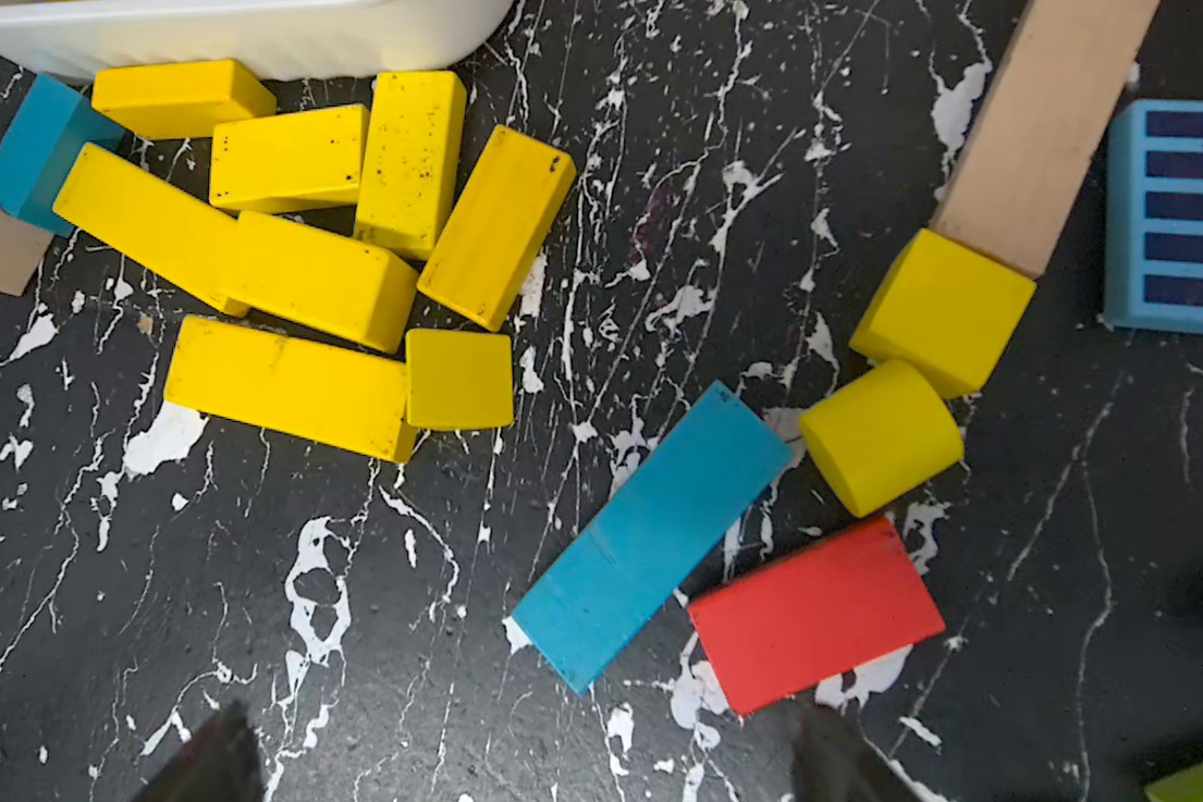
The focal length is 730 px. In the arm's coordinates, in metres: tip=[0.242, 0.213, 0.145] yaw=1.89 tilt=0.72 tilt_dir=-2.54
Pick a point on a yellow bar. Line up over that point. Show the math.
Yellow bar: at (518, 184)
Where the gripper would land: (631, 616)
Error right in the picture: about -0.034 m
Error up in the picture: about 0.125 m
Picture right, in the arm's axes = (cos(yaw), sin(yaw)) = (cos(1.89), sin(1.89)) = (-0.314, 0.949)
Picture up, in the arm's axes = (-sin(yaw), cos(yaw)) = (-0.949, -0.314)
Move = error right * picture right + error up * picture up = -0.034 * (-0.314, 0.949) + 0.125 * (-0.949, -0.314) = (-0.108, -0.072) m
New position = tip + move = (0.242, 0.213) + (-0.108, -0.072) = (0.134, 0.141) m
Length of the move = sqrt((-0.108)^2 + (-0.072)^2) = 0.130 m
Lined up before moving (within 0.02 m)? 0.130 >= 0.02, so no
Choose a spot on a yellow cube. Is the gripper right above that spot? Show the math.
Yellow cube: at (946, 306)
Where the gripper would land: (631, 616)
Error right in the picture: about 0.085 m
Error up in the picture: about 0.076 m
Picture right, in the arm's axes = (cos(yaw), sin(yaw)) = (cos(1.89), sin(1.89)) = (-0.314, 0.949)
Picture up, in the arm's axes = (-sin(yaw), cos(yaw)) = (-0.949, -0.314)
Move = error right * picture right + error up * picture up = 0.085 * (-0.314, 0.949) + 0.076 * (-0.949, -0.314) = (-0.099, 0.057) m
New position = tip + move = (0.242, 0.213) + (-0.099, 0.057) = (0.143, 0.270) m
Length of the move = sqrt((-0.099)^2 + 0.057^2) = 0.114 m
Lined up (within 0.02 m)? 0.114 >= 0.02, so no
